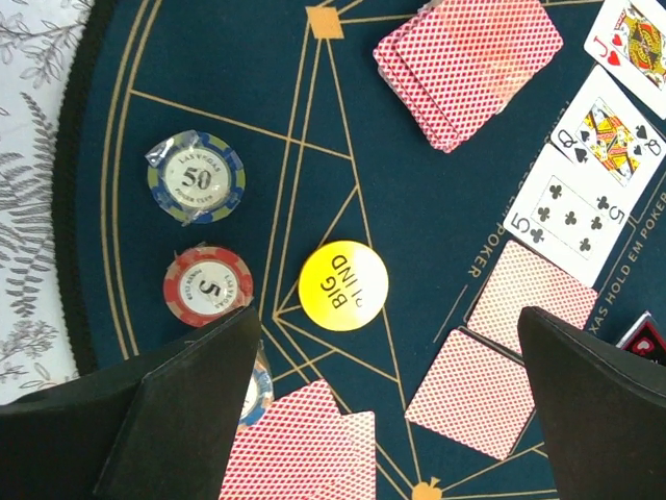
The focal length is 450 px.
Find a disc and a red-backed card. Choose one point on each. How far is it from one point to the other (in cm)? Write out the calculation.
Disc: pixel (206, 285), depth: about 21.4 cm
Red-backed card: pixel (470, 405), depth: about 29.0 cm
Gap across the image: about 16.2 cm
Depth gap = 29.0 - 21.4 = 7.6 cm
Straight-line distance = sqrt(gap across the image^2 + depth gap^2) = sqrt(16.2^2 + 7.6^2) = 17.9 cm
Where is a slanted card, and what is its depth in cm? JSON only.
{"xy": [642, 46], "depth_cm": 30.5}
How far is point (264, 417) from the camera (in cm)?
24.4
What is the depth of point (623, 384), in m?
0.083
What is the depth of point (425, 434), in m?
0.281
